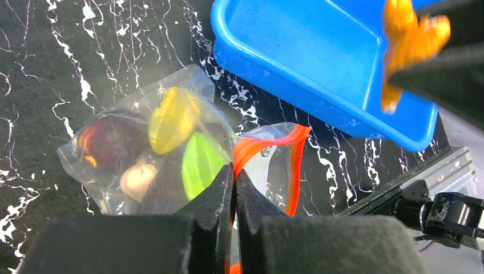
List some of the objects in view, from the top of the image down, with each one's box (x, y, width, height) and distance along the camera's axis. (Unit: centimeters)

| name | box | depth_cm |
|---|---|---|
| blue plastic bin | [211, 0, 227, 152] | 48.5 |
| dark red toy fruit | [77, 110, 72, 64] | 33.5 |

